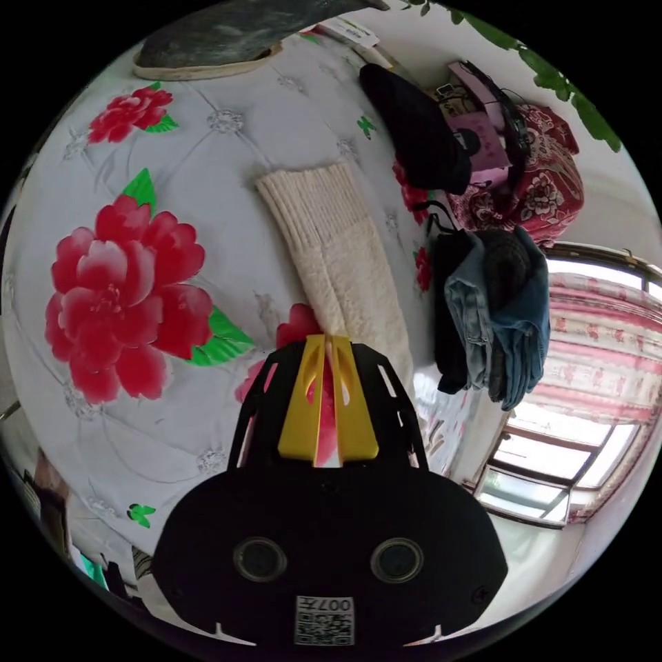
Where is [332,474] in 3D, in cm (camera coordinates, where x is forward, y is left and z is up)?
(5.0, 0.0, -4.1)

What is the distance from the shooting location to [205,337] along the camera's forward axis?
0.149 metres

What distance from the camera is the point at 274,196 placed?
15.9 centimetres

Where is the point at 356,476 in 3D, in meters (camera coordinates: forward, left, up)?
(0.049, -0.007, -0.042)

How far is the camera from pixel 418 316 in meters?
0.374

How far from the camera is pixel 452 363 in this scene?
1.145 feet

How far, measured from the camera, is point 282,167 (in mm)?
166

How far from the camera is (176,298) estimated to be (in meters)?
0.131

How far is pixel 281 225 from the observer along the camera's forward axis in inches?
6.88

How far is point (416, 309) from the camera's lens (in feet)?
1.200

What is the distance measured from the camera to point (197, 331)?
0.146 m

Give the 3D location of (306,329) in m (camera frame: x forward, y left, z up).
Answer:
(0.215, 0.031, 0.009)
